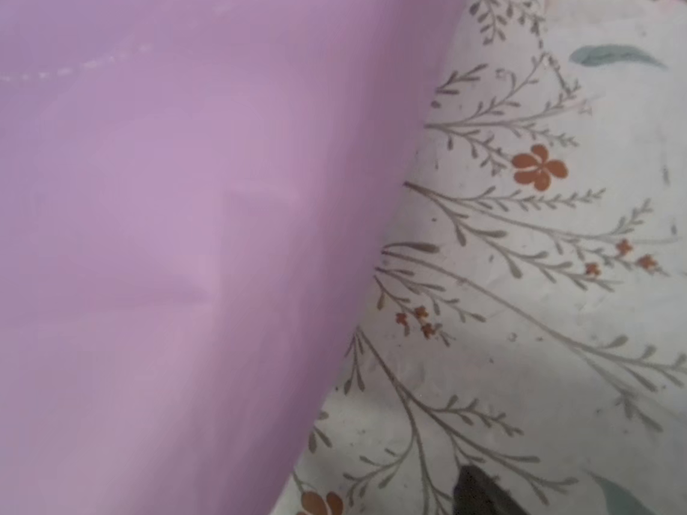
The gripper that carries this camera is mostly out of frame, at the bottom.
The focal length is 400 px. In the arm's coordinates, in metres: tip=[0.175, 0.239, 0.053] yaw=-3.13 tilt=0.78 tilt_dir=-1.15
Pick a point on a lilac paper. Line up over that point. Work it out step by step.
Lilac paper: pixel (45, 258)
Where the gripper would land: (324, 454)
Offset right in the image ≈ -0.025 m
Offset up in the image ≈ 0.043 m
Image right, in the arm's axes = (cos(yaw), sin(yaw)) = (cos(-3.13), sin(-3.13)) = (-1.000, -0.012)
Image up, in the arm's axes = (-sin(yaw), cos(yaw)) = (0.012, -1.000)
Move = offset right · image right + offset up · image up = -0.025 · (-1.000, -0.012) + 0.043 · (0.012, -1.000) = (0.026, -0.043) m
New position = tip + move = (0.175, 0.239) + (0.026, -0.043) = (0.201, 0.196) m
Distance to move = √(0.026² + (-0.043)²) = 0.050 m
Lined up before moving (within 0.02 m)? 0.050 ≥ 0.02, so no
